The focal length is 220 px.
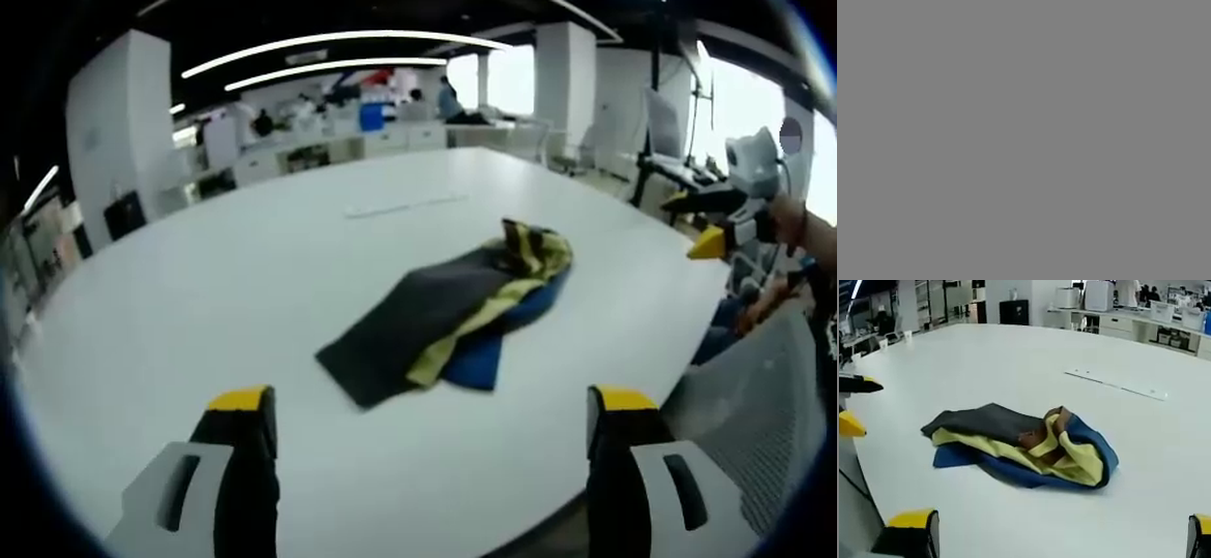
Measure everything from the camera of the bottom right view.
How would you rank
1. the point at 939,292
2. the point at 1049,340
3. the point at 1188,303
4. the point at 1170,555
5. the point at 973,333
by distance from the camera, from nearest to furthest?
1. the point at 1170,555
2. the point at 1049,340
3. the point at 973,333
4. the point at 1188,303
5. the point at 939,292

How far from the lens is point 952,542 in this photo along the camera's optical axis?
219mm

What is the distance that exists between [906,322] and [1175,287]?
7672 mm

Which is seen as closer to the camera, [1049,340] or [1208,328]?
[1049,340]

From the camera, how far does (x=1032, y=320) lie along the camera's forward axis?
2.690m

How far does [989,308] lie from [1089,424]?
324.7 centimetres

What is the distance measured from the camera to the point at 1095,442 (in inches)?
10.92

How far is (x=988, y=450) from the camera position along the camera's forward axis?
1.062ft

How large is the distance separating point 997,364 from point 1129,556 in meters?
0.676

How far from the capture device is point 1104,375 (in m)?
0.591

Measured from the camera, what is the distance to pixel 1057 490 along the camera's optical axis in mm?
278

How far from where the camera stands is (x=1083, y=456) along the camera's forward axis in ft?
0.871

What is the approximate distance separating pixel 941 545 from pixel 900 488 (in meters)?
0.128

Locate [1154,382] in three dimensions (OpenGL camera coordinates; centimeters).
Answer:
(36.9, 10.5, -54.3)

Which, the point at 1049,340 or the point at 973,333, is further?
the point at 973,333

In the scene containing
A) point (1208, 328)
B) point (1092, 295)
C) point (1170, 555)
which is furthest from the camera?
point (1092, 295)

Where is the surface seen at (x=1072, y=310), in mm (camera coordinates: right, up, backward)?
(542, 1323, -2367)

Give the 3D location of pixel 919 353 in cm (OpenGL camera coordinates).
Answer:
(-56.9, 33.4, -102.4)

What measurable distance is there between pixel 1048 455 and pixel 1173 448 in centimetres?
22.5

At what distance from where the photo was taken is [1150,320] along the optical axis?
73.08 inches

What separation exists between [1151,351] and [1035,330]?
2.198 feet

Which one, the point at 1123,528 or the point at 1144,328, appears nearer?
the point at 1123,528

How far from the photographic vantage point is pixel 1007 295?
2753mm
